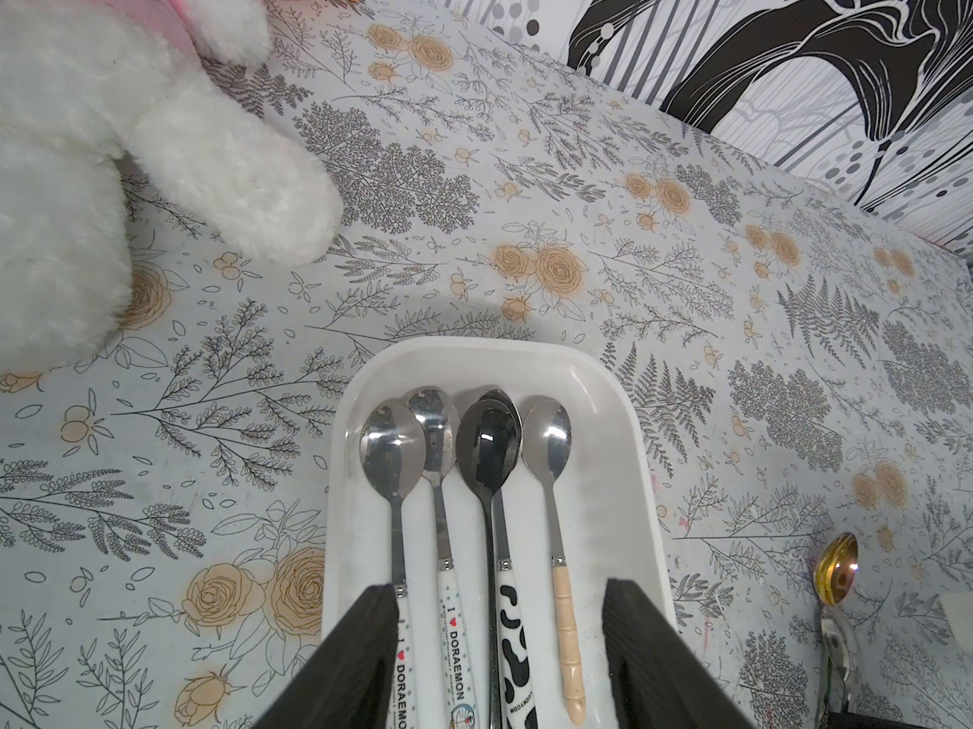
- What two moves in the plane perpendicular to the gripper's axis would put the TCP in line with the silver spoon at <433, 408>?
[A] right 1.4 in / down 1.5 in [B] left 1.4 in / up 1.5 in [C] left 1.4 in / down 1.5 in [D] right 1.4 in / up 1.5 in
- C
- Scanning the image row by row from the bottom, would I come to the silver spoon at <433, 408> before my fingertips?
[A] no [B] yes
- A
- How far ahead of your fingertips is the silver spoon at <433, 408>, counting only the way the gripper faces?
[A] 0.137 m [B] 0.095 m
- A
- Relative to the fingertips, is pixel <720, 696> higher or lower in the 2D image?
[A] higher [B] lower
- B
